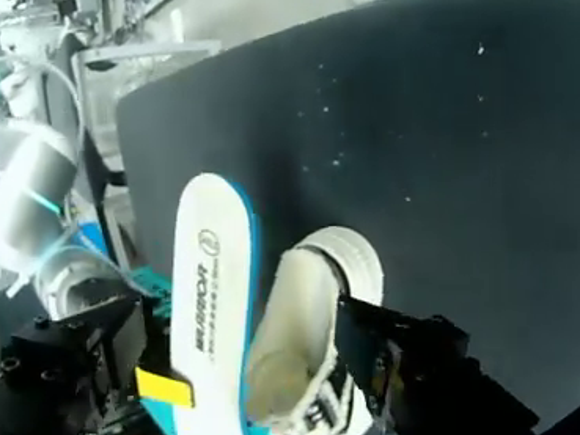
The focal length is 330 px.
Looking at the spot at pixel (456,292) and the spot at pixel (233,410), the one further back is the spot at pixel (456,292).
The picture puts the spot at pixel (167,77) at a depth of 15.9 inches.
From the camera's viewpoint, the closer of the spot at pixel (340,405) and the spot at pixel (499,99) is the spot at pixel (499,99).
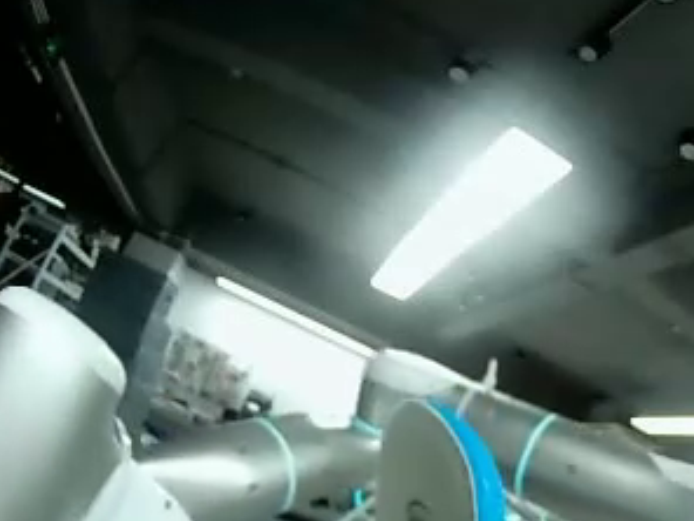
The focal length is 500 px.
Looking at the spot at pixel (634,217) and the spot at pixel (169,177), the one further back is the spot at pixel (169,177).
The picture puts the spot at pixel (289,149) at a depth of 144.8 inches.
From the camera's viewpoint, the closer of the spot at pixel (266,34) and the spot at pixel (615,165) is the spot at pixel (615,165).
